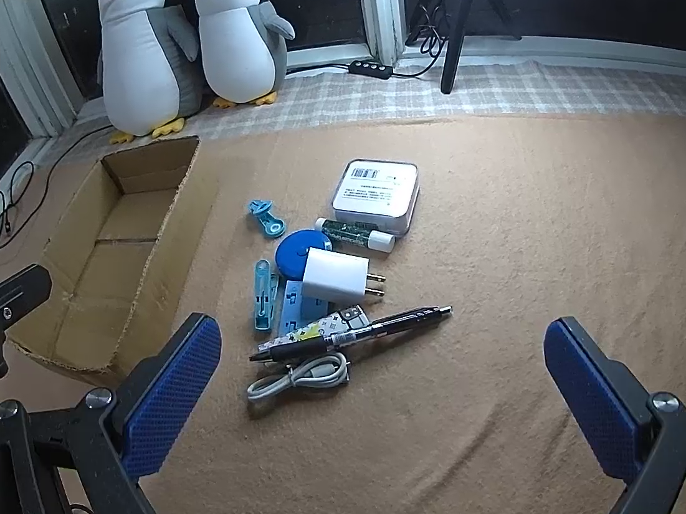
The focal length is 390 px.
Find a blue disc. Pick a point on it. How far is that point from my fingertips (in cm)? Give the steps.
Where the fingertips would meet: at (384, 311), depth ≈ 12.9 cm
Blue disc: at (294, 255), depth ≈ 31.4 cm
Ahead = object depth - fingertip depth = 31.4 - 12.9 = 18.5 cm
Right of the fingertips ≈ -7.3 cm
Down from the fingertips ≈ 0.5 cm
Straight-line distance = √(ahead² + right² + down²) = √(18.5² + (-7.3)² + 0.5²) = 19.9 cm
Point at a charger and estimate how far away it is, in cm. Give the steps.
Position in the image: (338, 275)
Opposite edges: (339, 304), (349, 254)
Span in the image = √((349 - 339)² + (304 - 254)²) = 51 px
Actual span ≈ 3.9 cm
Distance from the camera = focal length · actual span / span in the image = 390 · 3.9 / 51 = 29.8 cm
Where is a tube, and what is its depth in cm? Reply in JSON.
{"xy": [356, 233], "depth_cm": 32.2}
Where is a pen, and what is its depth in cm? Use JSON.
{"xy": [353, 334], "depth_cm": 25.1}
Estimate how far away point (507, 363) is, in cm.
24.3
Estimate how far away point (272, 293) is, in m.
0.295
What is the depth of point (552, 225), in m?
0.321
